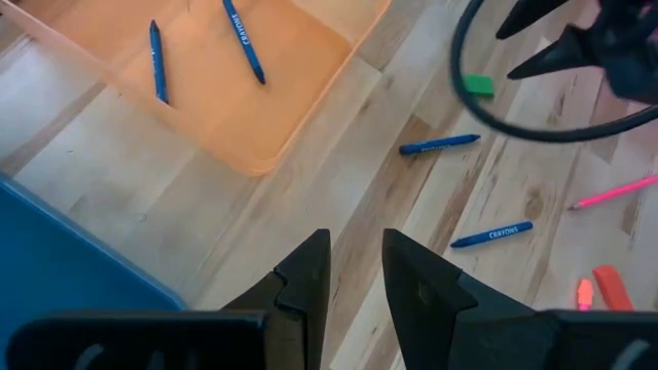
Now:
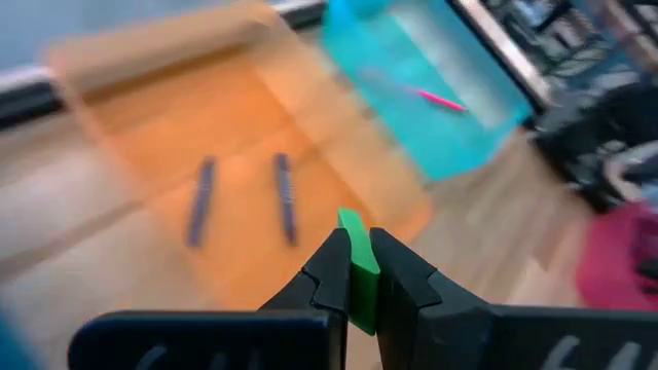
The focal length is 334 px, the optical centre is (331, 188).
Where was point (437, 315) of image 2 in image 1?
on the gripper
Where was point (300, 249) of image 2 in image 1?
[273, 88]
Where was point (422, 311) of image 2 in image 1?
on the gripper
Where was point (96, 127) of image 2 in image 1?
[33, 23]
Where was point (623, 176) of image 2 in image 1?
out of view
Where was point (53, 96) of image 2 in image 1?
out of view
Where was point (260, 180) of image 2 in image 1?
[213, 31]
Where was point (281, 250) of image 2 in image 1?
[254, 91]
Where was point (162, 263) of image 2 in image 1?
[146, 127]
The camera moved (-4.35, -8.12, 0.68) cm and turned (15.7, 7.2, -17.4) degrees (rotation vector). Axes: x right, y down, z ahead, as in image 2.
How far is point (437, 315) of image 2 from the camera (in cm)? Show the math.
Same point in image 1: it moves with the camera, so can't triangulate
Depth by eye ≈ 5.7 cm
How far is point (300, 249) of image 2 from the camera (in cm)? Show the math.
Same point in image 1: (273, 88)
Lens distortion: small
Corrected for the turn = (273, 88) rotated by (-15.7, -7.2, 17.4) degrees = (252, 161)
Disparity in y = 161 − 249 = -88 px
Pixels from centre = 161 − 188 = -27 px
Depth = (focal length × move down − pixels from centre × move ahead) ÷ disparity = (334 × (-8.12) − (-27) × 0.68) ÷ (-88) = (-2712.08 − (-18.36)) ÷ (-88) = -2693.72 ÷ (-88) = 30.6 cm
